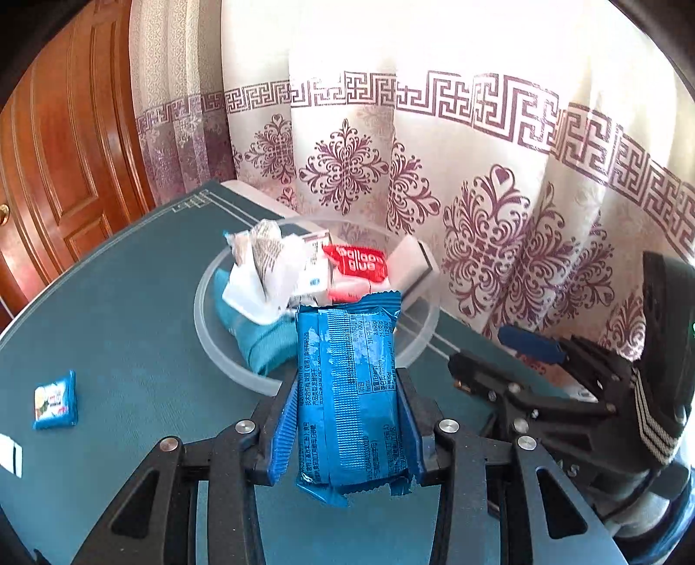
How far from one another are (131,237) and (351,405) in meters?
0.488

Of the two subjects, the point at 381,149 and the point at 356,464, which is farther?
the point at 381,149

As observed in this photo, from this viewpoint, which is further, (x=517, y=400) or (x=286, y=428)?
(x=517, y=400)

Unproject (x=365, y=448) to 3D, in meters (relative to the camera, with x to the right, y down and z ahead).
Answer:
(0.006, 0.054, 0.090)

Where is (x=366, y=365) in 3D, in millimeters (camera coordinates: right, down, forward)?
(7, 24, 105)

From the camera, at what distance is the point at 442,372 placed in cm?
21.8

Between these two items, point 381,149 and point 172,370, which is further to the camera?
point 381,149

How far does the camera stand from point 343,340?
0.356 feet

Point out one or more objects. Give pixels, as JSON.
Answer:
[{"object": "clear bowl", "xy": [208, 330]}]

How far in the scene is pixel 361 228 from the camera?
311mm

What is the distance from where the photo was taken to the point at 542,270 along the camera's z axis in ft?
0.563

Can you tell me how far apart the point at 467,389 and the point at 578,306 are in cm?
15.1

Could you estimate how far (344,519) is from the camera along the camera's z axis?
5.38 inches

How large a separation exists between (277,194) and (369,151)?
0.243 m

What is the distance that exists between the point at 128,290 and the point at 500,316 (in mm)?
443

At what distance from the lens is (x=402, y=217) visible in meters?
0.294

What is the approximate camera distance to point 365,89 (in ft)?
0.883

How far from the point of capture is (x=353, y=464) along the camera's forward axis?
0.287 feet
